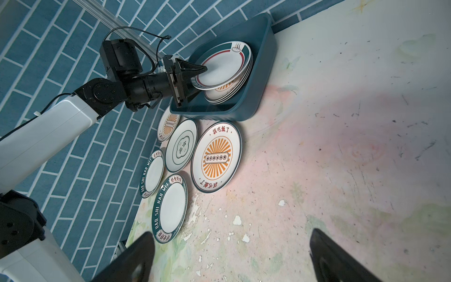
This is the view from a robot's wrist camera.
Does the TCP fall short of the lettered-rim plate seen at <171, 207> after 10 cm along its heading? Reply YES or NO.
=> YES
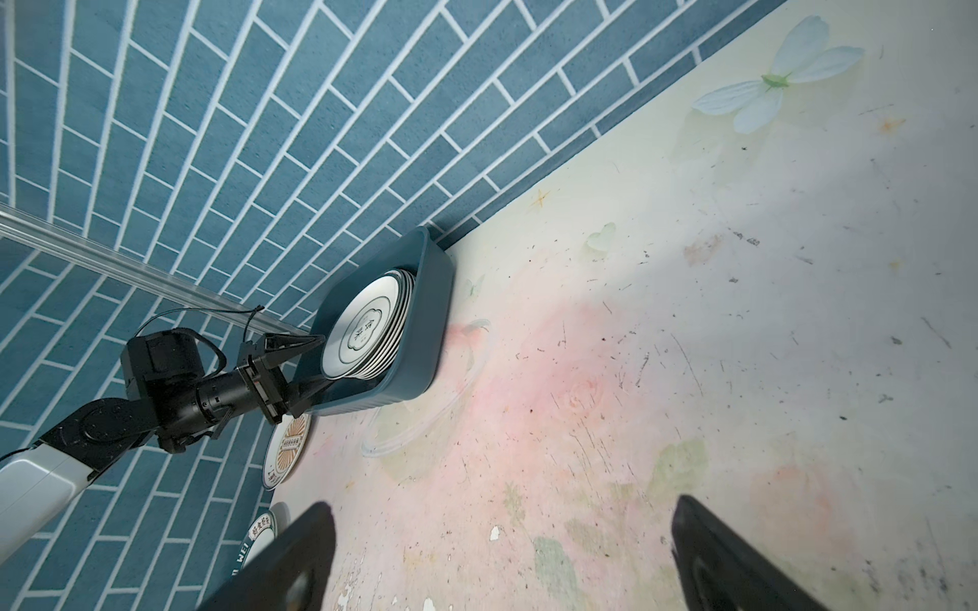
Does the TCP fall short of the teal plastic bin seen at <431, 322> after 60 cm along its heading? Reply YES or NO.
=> NO
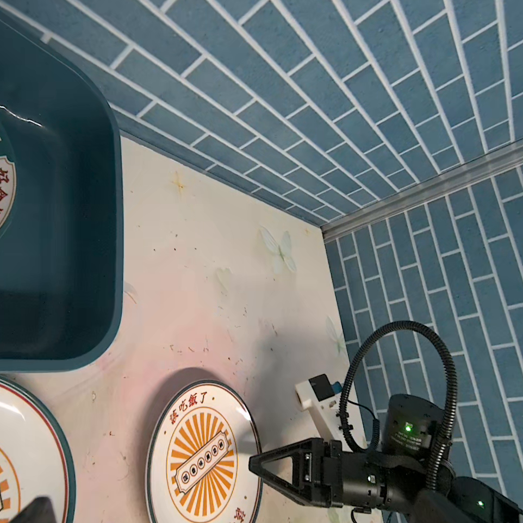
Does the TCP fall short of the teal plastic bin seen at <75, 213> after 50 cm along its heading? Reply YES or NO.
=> NO
